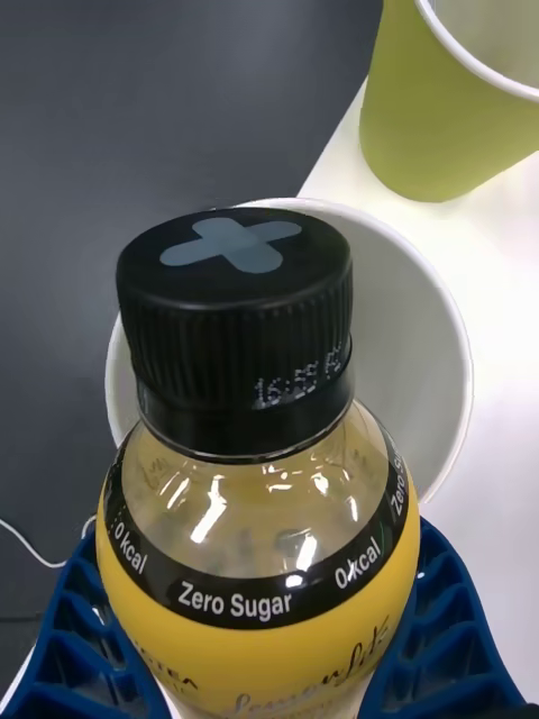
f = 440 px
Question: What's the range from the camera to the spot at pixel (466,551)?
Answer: Around 472 millimeters.

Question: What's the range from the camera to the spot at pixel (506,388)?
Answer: Around 478 millimeters.

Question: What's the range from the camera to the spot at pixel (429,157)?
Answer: Around 377 millimeters.

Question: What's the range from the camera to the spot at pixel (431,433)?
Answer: Around 273 millimeters.

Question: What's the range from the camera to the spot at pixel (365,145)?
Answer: Around 454 millimeters.

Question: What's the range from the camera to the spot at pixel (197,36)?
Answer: Around 768 millimeters.

